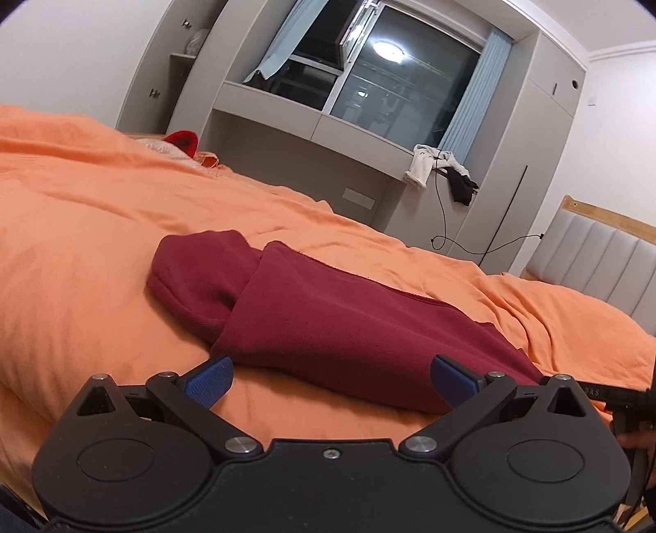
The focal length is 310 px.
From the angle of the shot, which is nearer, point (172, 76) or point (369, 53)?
point (172, 76)

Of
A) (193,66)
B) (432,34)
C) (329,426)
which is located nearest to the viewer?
(329,426)

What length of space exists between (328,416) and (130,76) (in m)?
2.094

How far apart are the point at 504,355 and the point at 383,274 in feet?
0.840

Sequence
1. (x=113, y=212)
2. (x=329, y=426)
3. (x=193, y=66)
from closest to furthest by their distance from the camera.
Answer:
(x=329, y=426)
(x=113, y=212)
(x=193, y=66)

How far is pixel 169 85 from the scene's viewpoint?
162.4 cm

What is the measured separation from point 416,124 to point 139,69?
2251 millimetres

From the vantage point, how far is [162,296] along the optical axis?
0.171 m

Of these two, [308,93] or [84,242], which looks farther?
[308,93]

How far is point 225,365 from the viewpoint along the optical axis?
0.125 m

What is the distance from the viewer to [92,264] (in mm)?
160

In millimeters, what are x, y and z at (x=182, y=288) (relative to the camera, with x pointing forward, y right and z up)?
(181, -96, -2)

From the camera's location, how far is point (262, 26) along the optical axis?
148.3 centimetres

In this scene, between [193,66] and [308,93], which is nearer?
[193,66]

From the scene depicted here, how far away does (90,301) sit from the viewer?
0.451ft

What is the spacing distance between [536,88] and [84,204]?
252.2 cm

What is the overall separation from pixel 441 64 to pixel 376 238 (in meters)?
2.527

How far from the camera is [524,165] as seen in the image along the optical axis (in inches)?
68.25

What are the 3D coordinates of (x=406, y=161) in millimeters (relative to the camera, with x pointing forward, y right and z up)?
(1761, 457, 766)

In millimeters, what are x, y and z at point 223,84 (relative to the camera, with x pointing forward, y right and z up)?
(1540, -690, 1258)

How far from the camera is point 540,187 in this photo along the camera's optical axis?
1.782 metres

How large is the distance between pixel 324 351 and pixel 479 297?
560 mm

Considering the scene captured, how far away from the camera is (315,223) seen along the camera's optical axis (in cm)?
66.0
